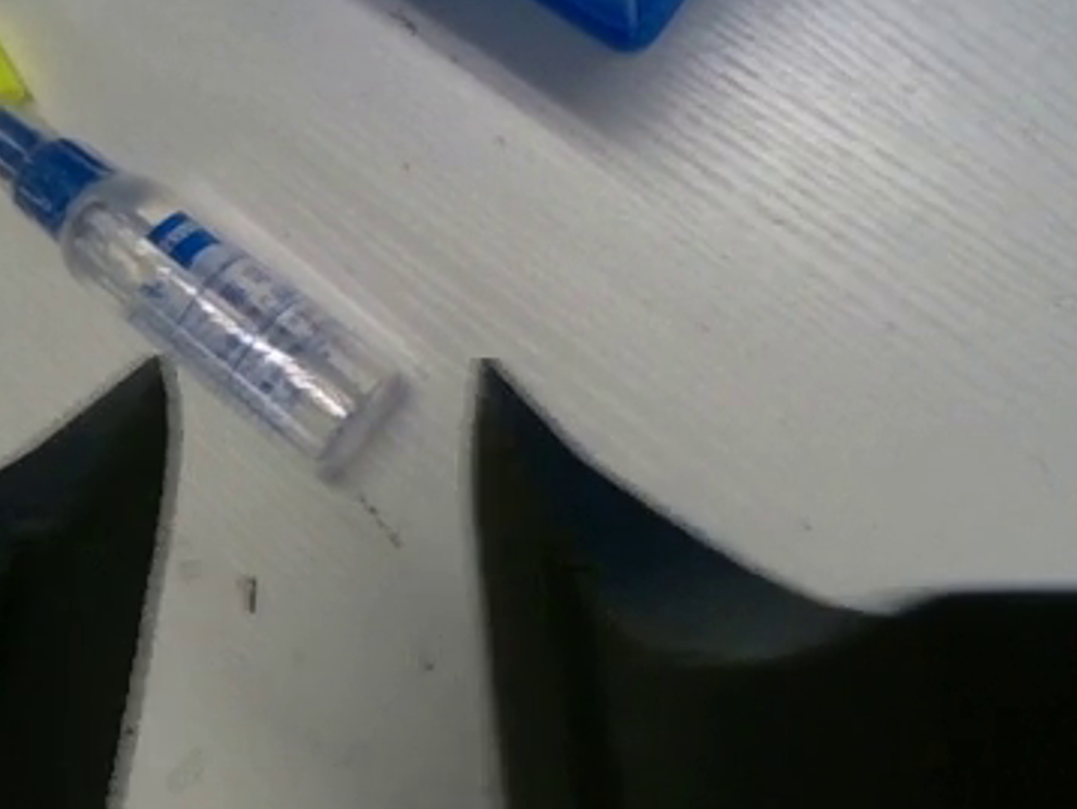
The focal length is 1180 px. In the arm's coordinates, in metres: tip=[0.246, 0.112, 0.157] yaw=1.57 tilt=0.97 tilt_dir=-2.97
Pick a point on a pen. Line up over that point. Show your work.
Pen: pixel (206, 305)
Going straight down, the gripper lands at: (484, 361)
Offset right in the image ≈ -0.061 m
Offset up in the image ≈ 0.013 m
Image right, in the arm's axes = (cos(yaw), sin(yaw)) = (cos(1.57), sin(1.57)) = (0.001, 1.000)
Image up, in the arm's axes = (-sin(yaw), cos(yaw)) = (-1.000, 0.001)
Move = offset right × image right + offset up × image up = -0.061 × (0.001, 1.000) + 0.013 × (-1.000, 0.001) = (-0.013, -0.061) m
Goal = tip + move = (0.246, 0.112) + (-0.013, -0.061) = (0.233, 0.051) m
Length of the move = √((-0.013)² + (-0.061)²) = 0.062 m
Already lined up (within 0.02 m)? 0.062 ≥ 0.02, so no
